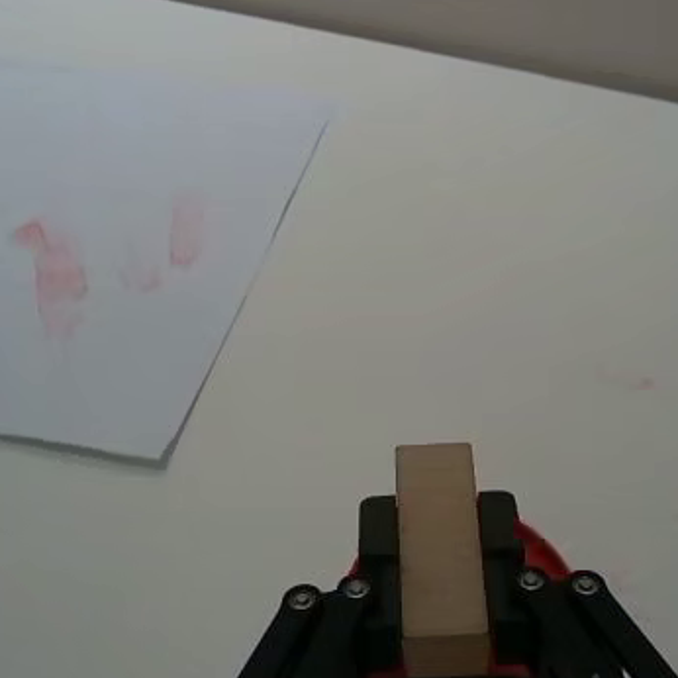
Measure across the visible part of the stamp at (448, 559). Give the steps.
True span ~ 1.6 cm
Edge pixels: (400, 562), (480, 558)
Span in the image = sqrt((480 - 400)**2 + (562 - 558)**2) = 80 px
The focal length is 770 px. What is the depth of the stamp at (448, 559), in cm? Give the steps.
Distance from the camera = focal length * true span / span in the image = 770 * 1.6 / 80 = 15.4 cm
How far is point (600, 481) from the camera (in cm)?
23.9
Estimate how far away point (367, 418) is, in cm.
25.0
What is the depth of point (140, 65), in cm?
37.6
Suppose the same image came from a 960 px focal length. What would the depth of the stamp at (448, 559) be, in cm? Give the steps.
Distance from the camera = focal length * true span / span in the image = 960 * 1.6 / 80 = 19.2 cm
